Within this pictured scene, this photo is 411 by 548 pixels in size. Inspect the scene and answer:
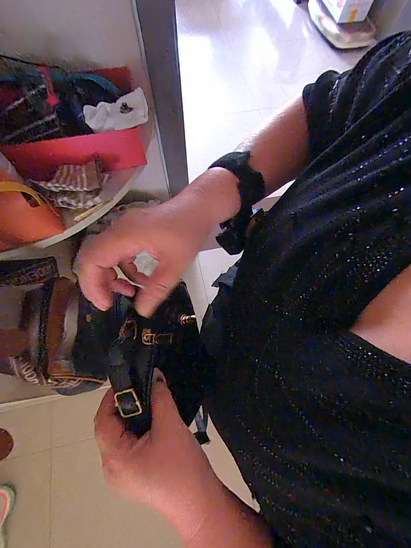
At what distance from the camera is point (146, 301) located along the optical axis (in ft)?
0.651

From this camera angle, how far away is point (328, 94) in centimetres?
23.3

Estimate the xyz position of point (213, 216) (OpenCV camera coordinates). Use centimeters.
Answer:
(0.7, -5.6, 24.0)

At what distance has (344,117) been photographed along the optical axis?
0.722 feet

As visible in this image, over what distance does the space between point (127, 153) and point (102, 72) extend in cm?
18.1

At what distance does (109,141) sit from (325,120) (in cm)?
38.4

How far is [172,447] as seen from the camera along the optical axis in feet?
0.689

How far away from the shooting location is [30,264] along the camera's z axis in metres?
0.435

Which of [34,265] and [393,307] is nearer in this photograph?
[393,307]

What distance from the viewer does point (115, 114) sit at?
1.438 ft

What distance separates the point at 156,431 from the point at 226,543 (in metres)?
0.092

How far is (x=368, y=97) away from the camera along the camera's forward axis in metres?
0.204

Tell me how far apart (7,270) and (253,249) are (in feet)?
1.354

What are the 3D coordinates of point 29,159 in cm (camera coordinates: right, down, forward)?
(-32.4, -21.0, 44.6)

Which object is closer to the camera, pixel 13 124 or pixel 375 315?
pixel 375 315

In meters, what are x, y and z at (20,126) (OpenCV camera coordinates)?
(-0.306, -0.244, 0.401)

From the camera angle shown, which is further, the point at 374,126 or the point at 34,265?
the point at 34,265

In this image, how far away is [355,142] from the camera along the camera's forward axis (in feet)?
0.737

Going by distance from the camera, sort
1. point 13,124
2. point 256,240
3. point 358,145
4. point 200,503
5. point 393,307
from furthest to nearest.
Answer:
point 13,124
point 256,240
point 358,145
point 200,503
point 393,307

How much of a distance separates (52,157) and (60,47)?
0.664 ft

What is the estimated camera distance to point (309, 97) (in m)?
0.249

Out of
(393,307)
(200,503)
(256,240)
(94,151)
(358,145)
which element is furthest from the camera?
(94,151)

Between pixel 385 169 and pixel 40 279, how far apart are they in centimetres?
53.1
